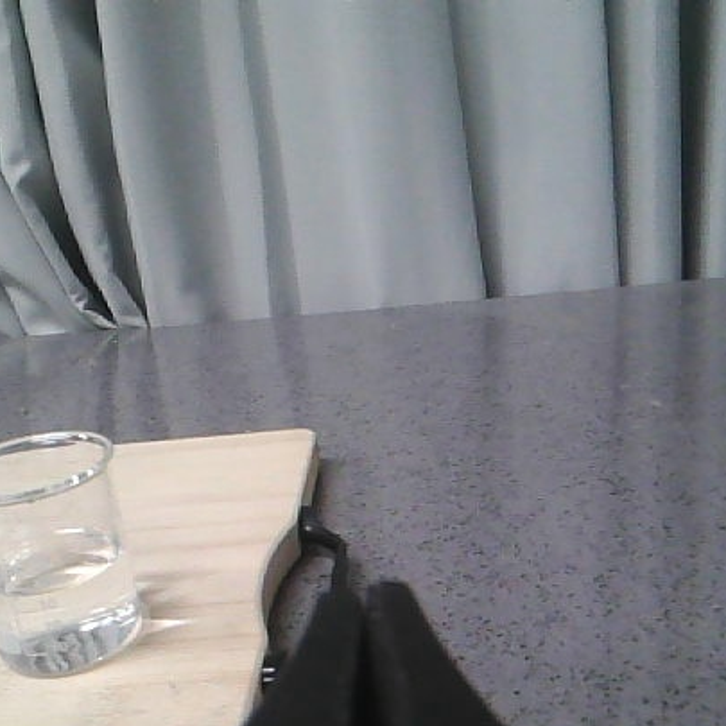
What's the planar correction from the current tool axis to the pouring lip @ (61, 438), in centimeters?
You'd move 9.8 centimeters left and 3.7 centimeters down.
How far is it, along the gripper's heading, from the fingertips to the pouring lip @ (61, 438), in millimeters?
Something like 165 millimeters.
